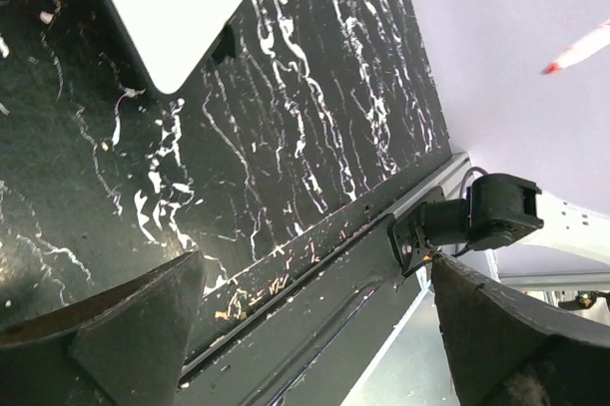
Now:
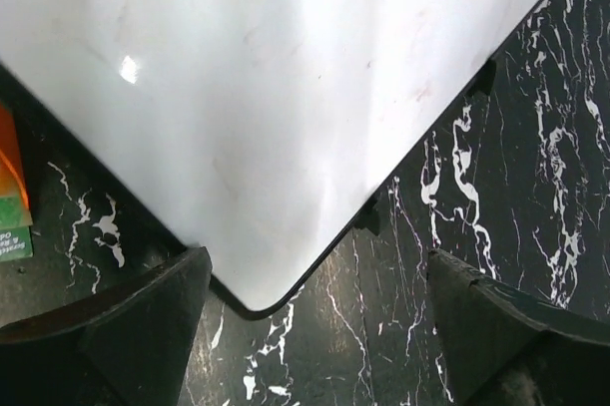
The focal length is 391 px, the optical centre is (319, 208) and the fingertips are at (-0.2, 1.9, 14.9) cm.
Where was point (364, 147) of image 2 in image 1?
out of view
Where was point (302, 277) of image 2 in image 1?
[183, 86]
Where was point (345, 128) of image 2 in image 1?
out of view
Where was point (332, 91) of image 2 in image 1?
out of view
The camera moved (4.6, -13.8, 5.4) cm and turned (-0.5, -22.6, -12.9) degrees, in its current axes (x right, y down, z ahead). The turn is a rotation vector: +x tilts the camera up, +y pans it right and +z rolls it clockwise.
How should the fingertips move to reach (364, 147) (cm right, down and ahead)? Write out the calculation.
Match in image 1: out of view, so can't triangulate
Depth ~ 20.7 cm
Right of the camera = (x - centre x) * depth / focal length = (364 - 319) * 20.7 / 391 = 2.4 cm
Down from the camera = (y - centre y) * depth / focal length = (147 - 208) * 20.7 / 391 = -3.2 cm
Offset = (right, down, depth) - fingertips = (2.4, -3.2, 20.7) - (-0.2, 1.9, 14.9) = (2.6, -5.1, 5.8) cm
Between the fingers? no
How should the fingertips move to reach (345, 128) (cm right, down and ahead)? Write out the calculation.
Match in image 1: out of view, so can't triangulate
Depth ~ 18.7 cm
Right of the camera = (x - centre x) * depth / focal length = (345 - 319) * 18.7 / 391 = 1.2 cm
Down from the camera = (y - centre y) * depth / focal length = (128 - 208) * 18.7 / 391 = -3.8 cm
Offset = (right, down, depth) - fingertips = (1.2, -3.8, 18.7) - (-0.2, 1.9, 14.9) = (1.4, -5.7, 3.8) cm
Between the fingers? no
